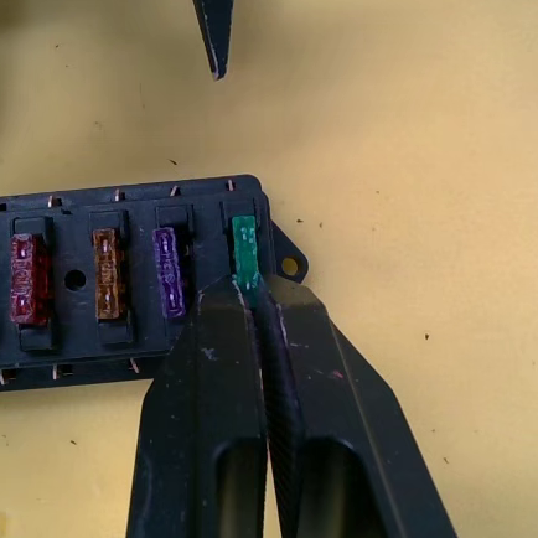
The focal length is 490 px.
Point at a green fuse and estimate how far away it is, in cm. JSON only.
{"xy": [242, 248], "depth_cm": 10.4}
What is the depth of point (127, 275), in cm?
11.1
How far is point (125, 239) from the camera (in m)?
0.111
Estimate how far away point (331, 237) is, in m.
0.132
